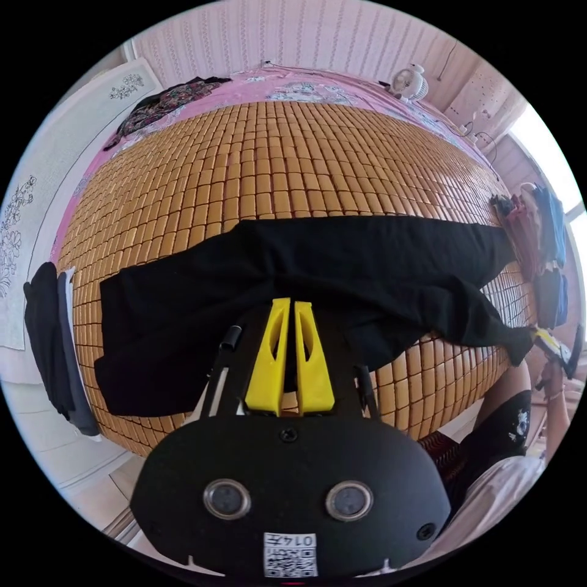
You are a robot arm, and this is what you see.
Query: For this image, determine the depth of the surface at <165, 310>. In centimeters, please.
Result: 17.9
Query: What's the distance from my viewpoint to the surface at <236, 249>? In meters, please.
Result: 0.194
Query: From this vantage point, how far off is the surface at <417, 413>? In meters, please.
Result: 0.172
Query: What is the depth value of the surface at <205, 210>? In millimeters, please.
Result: 210
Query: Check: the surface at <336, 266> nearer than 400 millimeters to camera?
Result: yes
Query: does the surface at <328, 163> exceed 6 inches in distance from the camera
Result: yes
